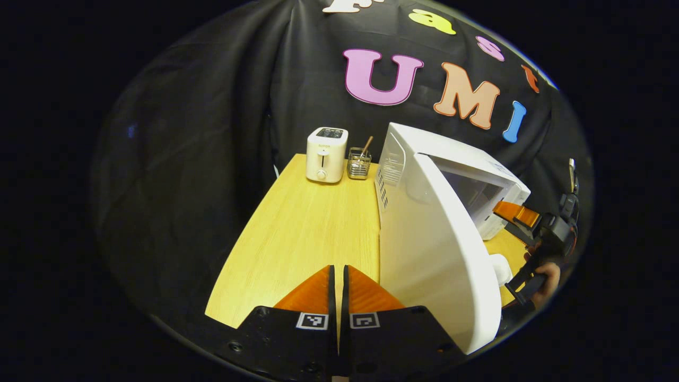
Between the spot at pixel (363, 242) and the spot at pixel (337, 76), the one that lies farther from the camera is the spot at pixel (337, 76).
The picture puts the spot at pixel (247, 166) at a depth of 23.7 inches.
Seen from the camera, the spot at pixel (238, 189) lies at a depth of 20.2 inches.
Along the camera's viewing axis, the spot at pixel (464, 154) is 12.5 inches out.
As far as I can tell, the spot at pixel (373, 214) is 18.5 inches from the camera.
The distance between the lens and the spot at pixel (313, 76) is 21.1 inches.
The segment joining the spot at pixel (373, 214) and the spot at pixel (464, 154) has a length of 12.1 inches.
